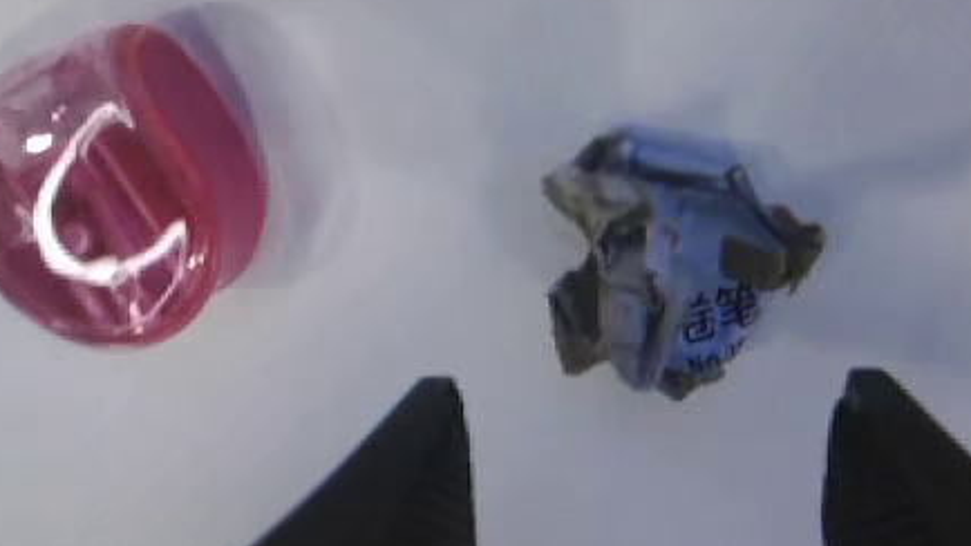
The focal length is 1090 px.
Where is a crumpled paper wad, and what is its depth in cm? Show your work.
Location: (674, 262)
Edge pixels: (562, 361), (738, 153)
Span in pixels = √((738 − 562)² + (361 − 153)²) = 272 px
Actual span ≈ 3.9 cm
Distance from the camera = focal length × actual span ÷ span in pixels = 1090 × 3.9 ÷ 272 = 15.6 cm
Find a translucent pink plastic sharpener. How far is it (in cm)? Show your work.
Location: (99, 206)
Edge pixels: (3, 77), (218, 292)
Span in pixels = √((218 − 3)² + (292 − 77)²) = 304 px
Actual span ≈ 4.0 cm
Distance from the camera = focal length × actual span ÷ span in pixels = 1090 × 4.0 ÷ 304 = 14.3 cm
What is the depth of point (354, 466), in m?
0.095
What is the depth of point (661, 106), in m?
0.157
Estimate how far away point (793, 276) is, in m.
0.149
